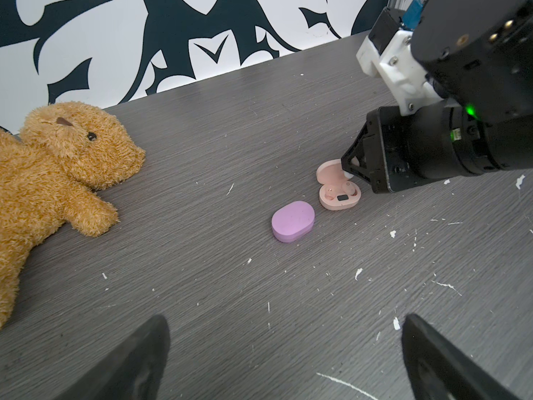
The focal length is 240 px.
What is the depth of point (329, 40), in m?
0.751
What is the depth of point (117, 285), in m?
0.291
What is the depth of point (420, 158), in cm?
19.2
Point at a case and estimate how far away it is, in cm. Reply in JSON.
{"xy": [334, 203], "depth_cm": 33.6}
